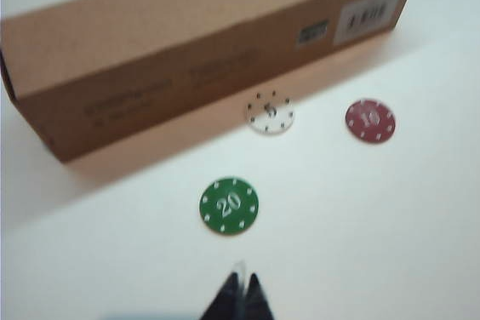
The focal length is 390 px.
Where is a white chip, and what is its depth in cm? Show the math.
Location: (269, 111)
Opposite edges: (246, 112), (294, 112)
Apparent size = 294 - 246 = 48 px
Real size ≈ 3.6 cm
Distance = focal length × real size / apparent size = 390 × 3.6 / 48 = 29.2 cm
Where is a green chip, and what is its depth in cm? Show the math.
Location: (230, 202)
Opposite edges: (199, 206), (258, 206)
Apparent size = 258 - 199 = 59 px
Real size ≈ 3.8 cm
Distance = focal length × real size / apparent size = 390 × 3.8 / 59 = 25.1 cm
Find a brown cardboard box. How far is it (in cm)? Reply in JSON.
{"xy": [106, 65], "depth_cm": 21.9}
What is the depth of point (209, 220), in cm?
24.7
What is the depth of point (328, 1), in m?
0.28
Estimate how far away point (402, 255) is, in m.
0.25
